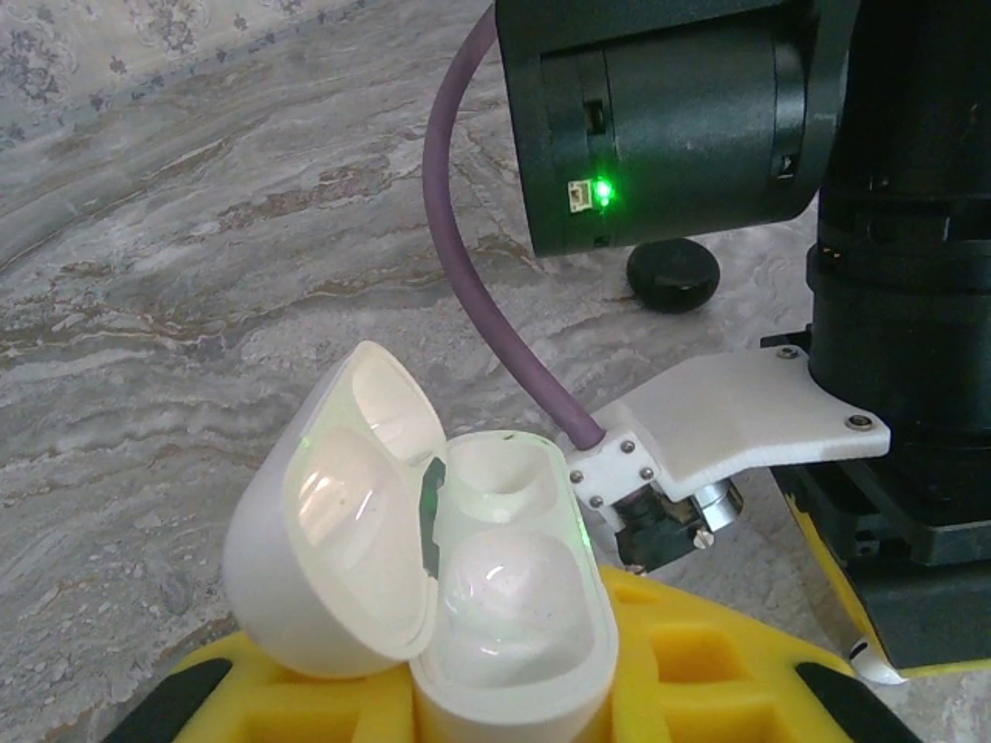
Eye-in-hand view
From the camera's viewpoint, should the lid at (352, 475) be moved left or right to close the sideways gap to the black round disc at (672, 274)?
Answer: Right.
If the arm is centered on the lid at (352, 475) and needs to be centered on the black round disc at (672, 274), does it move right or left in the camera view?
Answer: Right.
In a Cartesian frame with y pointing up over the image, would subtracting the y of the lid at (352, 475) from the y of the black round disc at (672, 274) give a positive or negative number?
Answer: Positive.
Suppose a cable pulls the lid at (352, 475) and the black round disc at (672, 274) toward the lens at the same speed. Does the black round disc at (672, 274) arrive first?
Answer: No.
